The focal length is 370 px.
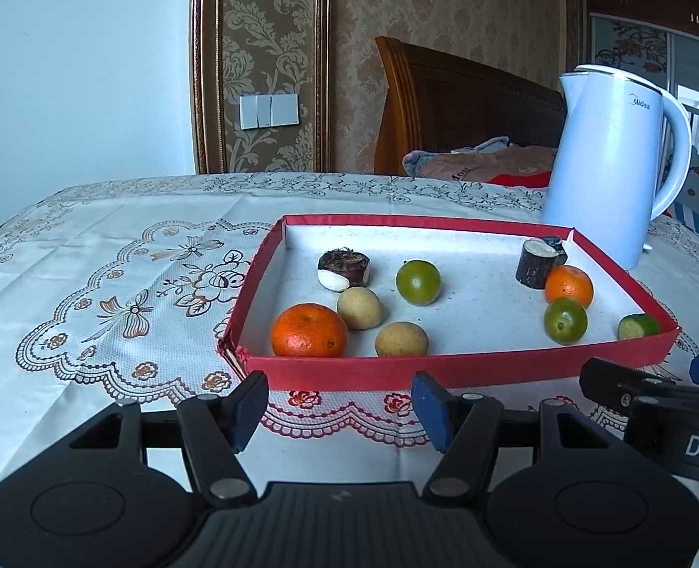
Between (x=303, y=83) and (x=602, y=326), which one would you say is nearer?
(x=602, y=326)

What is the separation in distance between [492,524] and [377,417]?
0.148 metres

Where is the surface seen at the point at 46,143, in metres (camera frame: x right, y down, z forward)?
(-0.766, -0.362, 0.669)

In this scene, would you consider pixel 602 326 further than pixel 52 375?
Yes

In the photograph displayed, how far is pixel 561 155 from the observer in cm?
38.5

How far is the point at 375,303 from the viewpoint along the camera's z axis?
25.0 centimetres

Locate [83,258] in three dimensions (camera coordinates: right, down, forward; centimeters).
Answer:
(-29.7, -3.0, 34.2)

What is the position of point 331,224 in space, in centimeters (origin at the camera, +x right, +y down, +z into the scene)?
(-1.7, -5.6, 35.1)

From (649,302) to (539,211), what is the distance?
0.307 metres

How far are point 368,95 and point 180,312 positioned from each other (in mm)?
1140

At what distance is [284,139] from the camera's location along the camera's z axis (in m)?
0.989

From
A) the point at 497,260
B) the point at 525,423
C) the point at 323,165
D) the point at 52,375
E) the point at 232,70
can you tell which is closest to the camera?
the point at 525,423

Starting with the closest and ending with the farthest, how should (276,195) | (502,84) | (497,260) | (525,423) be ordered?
(525,423)
(497,260)
(276,195)
(502,84)

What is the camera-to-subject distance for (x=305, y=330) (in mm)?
209

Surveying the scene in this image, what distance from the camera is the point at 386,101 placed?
1156 mm

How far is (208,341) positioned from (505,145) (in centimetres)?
159.4

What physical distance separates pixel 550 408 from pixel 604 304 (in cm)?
27.3

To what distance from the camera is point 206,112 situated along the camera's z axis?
31.69 inches

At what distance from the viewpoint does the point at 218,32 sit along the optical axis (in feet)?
2.397

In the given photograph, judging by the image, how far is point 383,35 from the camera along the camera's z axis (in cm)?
109.9

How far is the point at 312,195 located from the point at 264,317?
29.9 centimetres

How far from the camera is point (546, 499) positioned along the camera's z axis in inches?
2.03

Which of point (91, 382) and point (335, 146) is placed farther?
point (335, 146)
